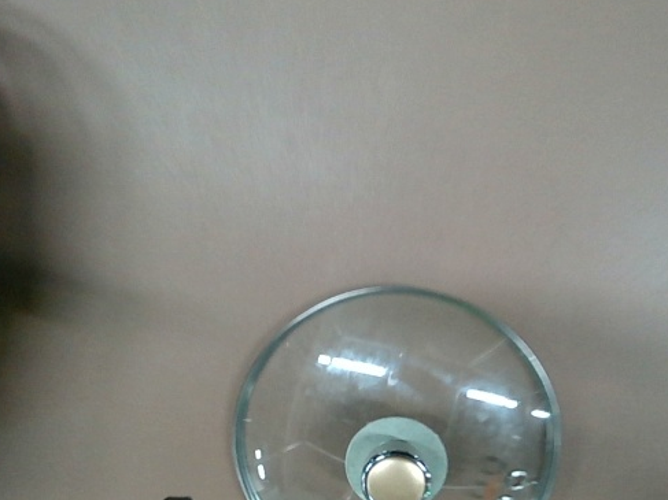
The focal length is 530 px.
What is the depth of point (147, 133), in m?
0.359
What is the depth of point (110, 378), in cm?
39.5
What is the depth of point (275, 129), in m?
0.357
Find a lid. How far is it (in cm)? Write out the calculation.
Position in the image: (353, 393)
Edge pixels: (240, 391), (551, 485)
Size in pixels = √((551 − 240)² + (485 − 391)²) = 325 px
True size ≈ 24.4 cm
Depth = focal length × true size / size in pixels = 530 × 24.4 / 325 = 39.8 cm
